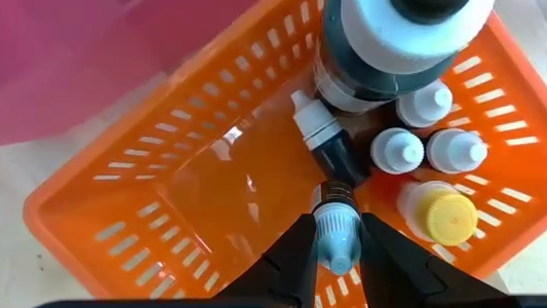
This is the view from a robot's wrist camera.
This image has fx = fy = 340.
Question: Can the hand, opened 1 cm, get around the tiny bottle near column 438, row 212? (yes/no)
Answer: No

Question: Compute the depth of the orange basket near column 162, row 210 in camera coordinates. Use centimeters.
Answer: Approximately 15.1 cm

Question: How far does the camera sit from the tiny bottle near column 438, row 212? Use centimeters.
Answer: Approximately 9.8 cm

